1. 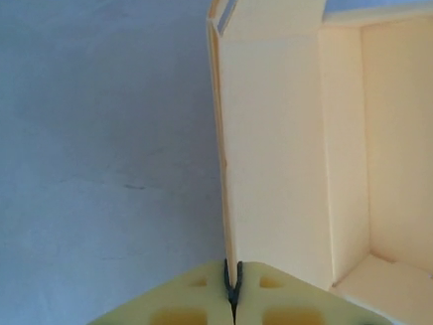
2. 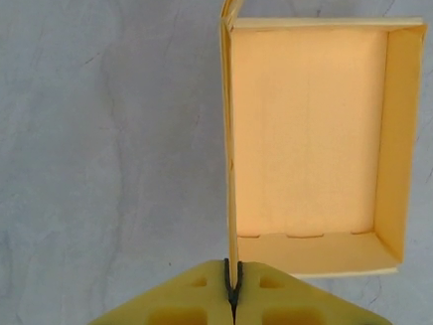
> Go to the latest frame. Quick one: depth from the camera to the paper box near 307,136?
~25.2 centimetres.
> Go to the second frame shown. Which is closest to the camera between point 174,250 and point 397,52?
Point 397,52.
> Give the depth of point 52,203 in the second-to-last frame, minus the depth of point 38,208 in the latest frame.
-24.1 centimetres.
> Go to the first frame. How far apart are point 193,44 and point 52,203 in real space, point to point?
~8.5 centimetres.
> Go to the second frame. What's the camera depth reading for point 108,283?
~36.0 centimetres.
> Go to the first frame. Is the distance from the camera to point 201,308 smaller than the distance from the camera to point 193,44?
Yes.
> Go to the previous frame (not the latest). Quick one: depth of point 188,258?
~16.7 centimetres.
